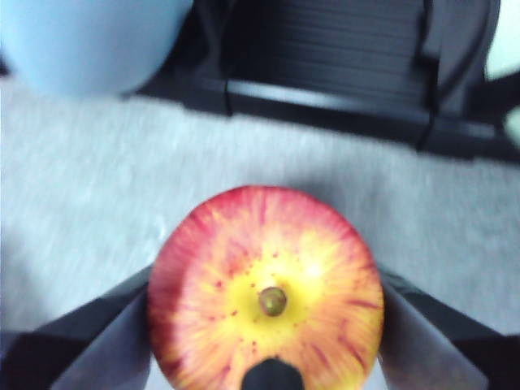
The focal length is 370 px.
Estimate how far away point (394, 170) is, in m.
0.17
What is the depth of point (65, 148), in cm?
19.2
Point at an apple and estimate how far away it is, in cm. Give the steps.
Position in the image: (264, 275)
Endpoints: (149, 288), (381, 288)
Size in pixels = 381 - 149 = 232 px
Real size: about 6.2 cm
Depth = focal length * real size / size in pixels = 370 * 6.2 / 232 = 9.9 cm
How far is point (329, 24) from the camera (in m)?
0.19
